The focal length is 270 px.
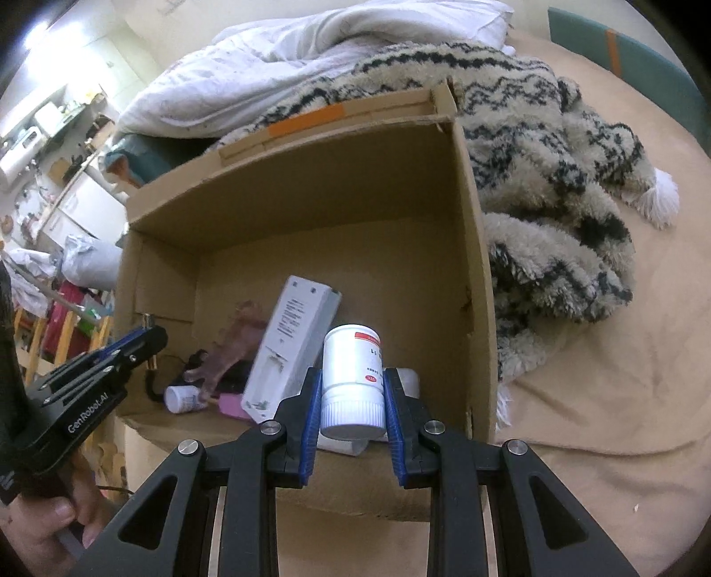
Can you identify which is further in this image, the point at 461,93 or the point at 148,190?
the point at 148,190

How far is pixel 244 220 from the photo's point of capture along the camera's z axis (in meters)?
0.21

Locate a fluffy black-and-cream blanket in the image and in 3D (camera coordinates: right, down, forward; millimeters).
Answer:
(555, 177), at (149, -96, 144)

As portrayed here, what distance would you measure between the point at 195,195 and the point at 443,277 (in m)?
0.20

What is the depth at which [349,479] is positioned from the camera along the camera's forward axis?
0.425ft

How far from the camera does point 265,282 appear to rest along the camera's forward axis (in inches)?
9.76

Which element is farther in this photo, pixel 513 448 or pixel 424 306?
pixel 424 306

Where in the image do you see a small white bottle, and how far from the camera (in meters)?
(182, 398), 0.210 meters

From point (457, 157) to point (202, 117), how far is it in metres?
0.52

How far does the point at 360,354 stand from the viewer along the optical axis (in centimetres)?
11.2

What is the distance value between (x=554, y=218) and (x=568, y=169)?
1.65 inches

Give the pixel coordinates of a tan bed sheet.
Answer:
[599,377]

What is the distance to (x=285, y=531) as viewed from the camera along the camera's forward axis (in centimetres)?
17.0

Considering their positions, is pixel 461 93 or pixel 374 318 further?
pixel 374 318

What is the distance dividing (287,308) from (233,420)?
0.12m

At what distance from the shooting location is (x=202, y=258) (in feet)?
0.93

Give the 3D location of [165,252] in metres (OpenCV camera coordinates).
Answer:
(-0.200, -0.059, 0.237)

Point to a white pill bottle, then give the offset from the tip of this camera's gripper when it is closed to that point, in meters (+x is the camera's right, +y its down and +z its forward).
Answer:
(353, 377), offset (-0.001, -0.009, -0.023)

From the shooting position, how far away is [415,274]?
205 millimetres

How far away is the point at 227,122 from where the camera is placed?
0.40 metres

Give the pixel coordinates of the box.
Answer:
(470, 248)

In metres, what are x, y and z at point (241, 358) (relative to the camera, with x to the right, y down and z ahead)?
(-0.099, 0.045, 0.226)
